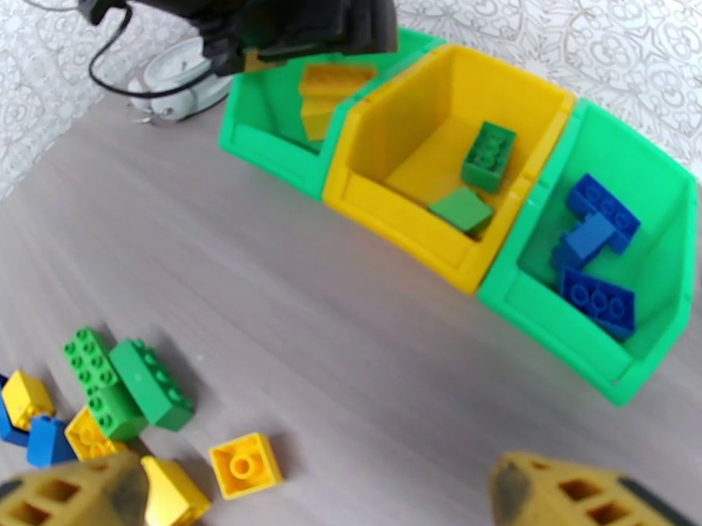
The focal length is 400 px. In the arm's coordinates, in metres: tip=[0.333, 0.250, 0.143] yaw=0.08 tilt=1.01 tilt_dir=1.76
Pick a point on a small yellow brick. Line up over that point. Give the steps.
Small yellow brick: at (25, 395)
Spot straight below the gripper: (367, 487)
Error right in the image ≈ -0.259 m
Error up in the image ≈ 0.041 m
Image right, in the arm's axes = (cos(yaw), sin(yaw)) = (cos(0.08), sin(0.08)) = (0.997, 0.080)
Image up, in the arm's axes = (-sin(yaw), cos(yaw)) = (-0.080, 0.997)
Move = error right * image right + error up * image up = -0.259 * (0.997, 0.080) + 0.041 * (-0.080, 0.997) = (-0.262, 0.020) m
New position = tip + move = (0.333, 0.250) + (-0.262, 0.020) = (0.071, 0.270) m
Length of the move = sqrt((-0.262)^2 + 0.020^2) = 0.263 m
Lined up already (within 0.02 m)? 0.263 >= 0.02, so no
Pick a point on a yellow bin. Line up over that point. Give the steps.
Yellow bin: at (405, 141)
Spot straight below the gripper: (367, 487)
Error right in the image ≈ 0.047 m
Error up in the image ≈ 0.243 m
Image right, in the arm's axes = (cos(yaw), sin(yaw)) = (cos(0.08), sin(0.08)) = (0.997, 0.080)
Image up, in the arm's axes = (-sin(yaw), cos(yaw)) = (-0.080, 0.997)
Move = error right * image right + error up * image up = 0.047 * (0.997, 0.080) + 0.243 * (-0.080, 0.997) = (0.027, 0.246) m
New position = tip + move = (0.333, 0.250) + (0.027, 0.246) = (0.360, 0.496) m
Length of the move = sqrt(0.027^2 + 0.246^2) = 0.247 m
Lined up already (within 0.02 m)? 0.247 >= 0.02, so no
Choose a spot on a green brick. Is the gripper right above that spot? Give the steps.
Green brick: at (160, 400)
Spot straight below the gripper: (367, 487)
Error right in the image ≈ -0.120 m
Error up in the image ≈ 0.048 m
Image right, in the arm's axes = (cos(yaw), sin(yaw)) = (cos(0.08), sin(0.08)) = (0.997, 0.080)
Image up, in the arm's axes = (-sin(yaw), cos(yaw)) = (-0.080, 0.997)
Move = error right * image right + error up * image up = -0.120 * (0.997, 0.080) + 0.048 * (-0.080, 0.997) = (-0.123, 0.038) m
New position = tip + move = (0.333, 0.250) + (-0.123, 0.038) = (0.210, 0.288) m
Length of the move = sqrt((-0.123)^2 + 0.038^2) = 0.129 m
Lined up (within 0.02 m)? 0.129 >= 0.02, so no
